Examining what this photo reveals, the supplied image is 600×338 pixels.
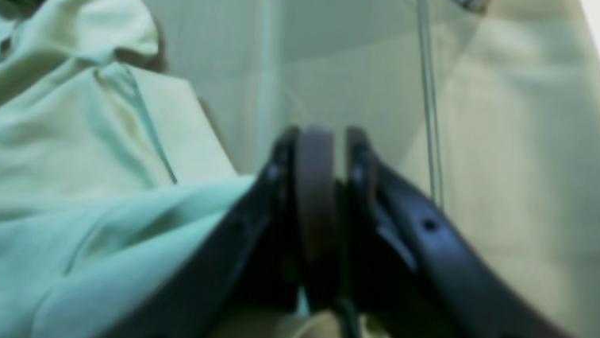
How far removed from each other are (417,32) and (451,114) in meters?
0.081

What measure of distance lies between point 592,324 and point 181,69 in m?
0.339

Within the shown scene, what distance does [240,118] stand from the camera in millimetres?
317

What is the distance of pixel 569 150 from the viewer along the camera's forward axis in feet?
1.055

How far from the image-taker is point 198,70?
1.079 ft

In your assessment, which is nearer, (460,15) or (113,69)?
(113,69)

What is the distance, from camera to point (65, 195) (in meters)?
0.276

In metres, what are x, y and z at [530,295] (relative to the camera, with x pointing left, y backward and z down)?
(-0.158, -0.281, 0.086)

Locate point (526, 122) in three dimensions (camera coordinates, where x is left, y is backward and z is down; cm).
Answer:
(-18.0, -33.2, -3.6)

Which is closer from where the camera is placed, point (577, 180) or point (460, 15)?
point (577, 180)

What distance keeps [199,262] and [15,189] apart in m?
0.249

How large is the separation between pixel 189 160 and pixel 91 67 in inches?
3.28

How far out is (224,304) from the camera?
66 millimetres

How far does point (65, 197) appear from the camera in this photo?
27.3 centimetres

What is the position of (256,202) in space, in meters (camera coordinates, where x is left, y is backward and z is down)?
(0.009, -0.090, 0.007)

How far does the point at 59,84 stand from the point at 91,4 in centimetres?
7.5

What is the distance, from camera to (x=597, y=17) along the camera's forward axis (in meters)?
0.406

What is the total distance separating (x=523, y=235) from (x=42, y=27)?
1.177 feet

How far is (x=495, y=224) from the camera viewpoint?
0.300m

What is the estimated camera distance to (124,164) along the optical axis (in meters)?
0.286
